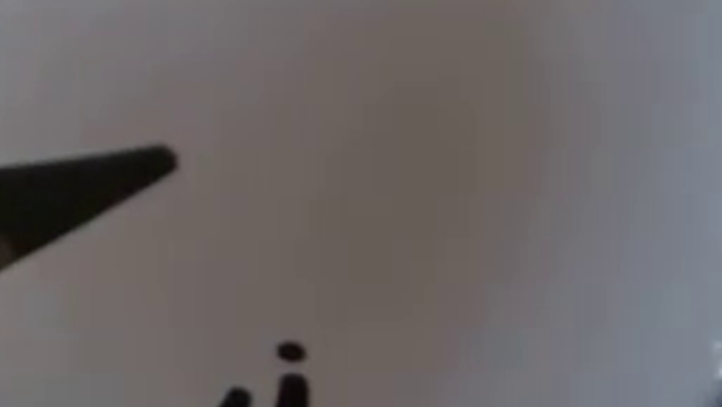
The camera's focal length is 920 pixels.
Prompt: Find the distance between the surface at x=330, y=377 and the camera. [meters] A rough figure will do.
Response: About 0.06 meters

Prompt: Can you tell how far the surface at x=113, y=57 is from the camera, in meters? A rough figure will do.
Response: About 0.05 meters

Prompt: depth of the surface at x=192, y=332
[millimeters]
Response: About 59 millimeters

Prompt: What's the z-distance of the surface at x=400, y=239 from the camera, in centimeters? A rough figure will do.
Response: About 6 centimeters

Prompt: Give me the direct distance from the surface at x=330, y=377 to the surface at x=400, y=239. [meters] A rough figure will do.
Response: About 0.01 meters

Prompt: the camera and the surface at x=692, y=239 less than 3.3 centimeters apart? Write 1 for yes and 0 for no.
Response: 0

